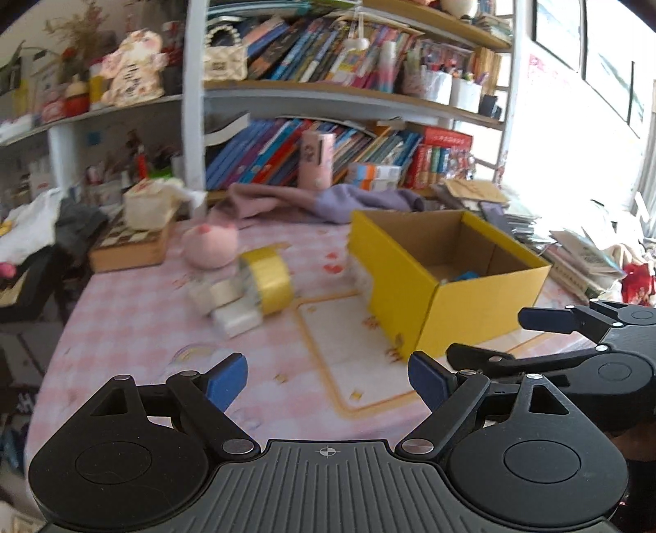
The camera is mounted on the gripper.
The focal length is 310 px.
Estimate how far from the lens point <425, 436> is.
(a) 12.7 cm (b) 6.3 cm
(b) 6.3 cm
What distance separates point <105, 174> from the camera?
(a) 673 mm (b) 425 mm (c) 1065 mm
(a) 673 mm
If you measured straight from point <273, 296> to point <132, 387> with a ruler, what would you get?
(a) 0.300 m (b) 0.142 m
(a) 0.300 m
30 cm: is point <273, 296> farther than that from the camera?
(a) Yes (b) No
(a) Yes
